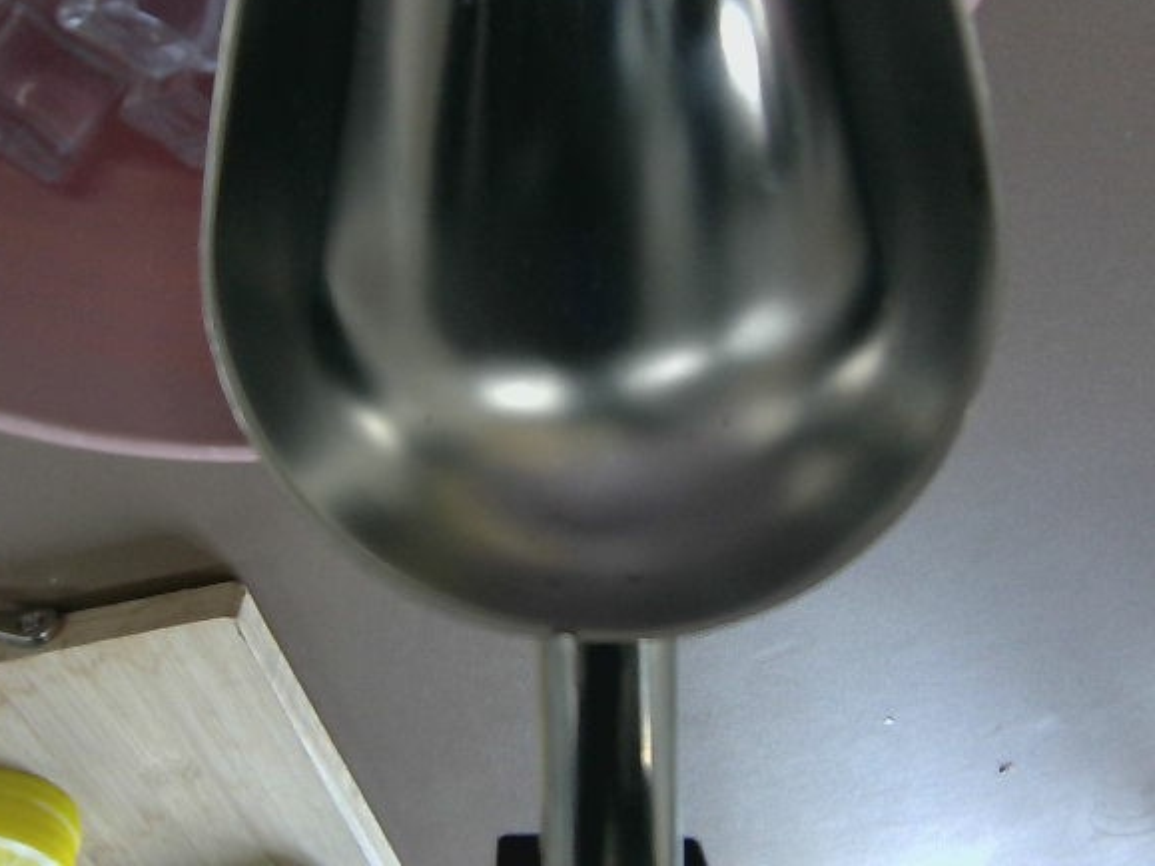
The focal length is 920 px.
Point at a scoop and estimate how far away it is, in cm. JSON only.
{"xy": [599, 238], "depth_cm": 12.4}
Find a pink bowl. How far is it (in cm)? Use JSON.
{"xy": [40, 308], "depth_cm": 15.3}
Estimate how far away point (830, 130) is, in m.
0.122
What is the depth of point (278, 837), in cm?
36.0
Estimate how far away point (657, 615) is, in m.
0.113
